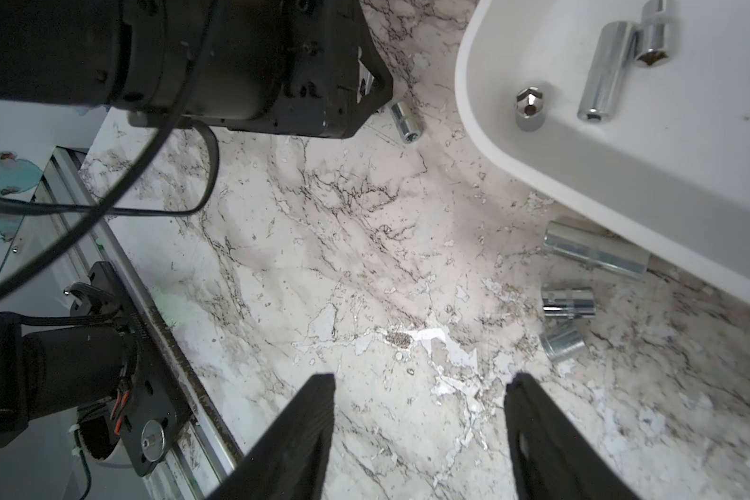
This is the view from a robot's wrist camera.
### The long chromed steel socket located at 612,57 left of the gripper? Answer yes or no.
no

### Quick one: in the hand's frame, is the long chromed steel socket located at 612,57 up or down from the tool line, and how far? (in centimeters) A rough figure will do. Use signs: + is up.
8

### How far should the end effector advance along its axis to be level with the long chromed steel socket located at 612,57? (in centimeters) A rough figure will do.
12

